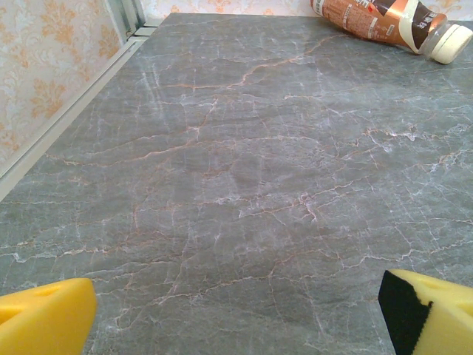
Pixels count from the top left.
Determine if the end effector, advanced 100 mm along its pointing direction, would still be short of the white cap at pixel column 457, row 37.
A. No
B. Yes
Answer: B
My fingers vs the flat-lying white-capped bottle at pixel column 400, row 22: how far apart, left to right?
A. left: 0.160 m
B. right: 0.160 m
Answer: B
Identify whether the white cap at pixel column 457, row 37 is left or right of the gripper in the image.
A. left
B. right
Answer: B
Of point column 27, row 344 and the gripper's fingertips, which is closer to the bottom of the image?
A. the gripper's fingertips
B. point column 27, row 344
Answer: B
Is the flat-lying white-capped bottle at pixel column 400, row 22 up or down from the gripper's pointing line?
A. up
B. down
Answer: A
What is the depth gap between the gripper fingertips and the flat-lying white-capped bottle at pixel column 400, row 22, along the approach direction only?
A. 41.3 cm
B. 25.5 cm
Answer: B
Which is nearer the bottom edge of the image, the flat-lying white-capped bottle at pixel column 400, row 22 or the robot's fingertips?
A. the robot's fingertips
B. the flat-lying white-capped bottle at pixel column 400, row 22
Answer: A
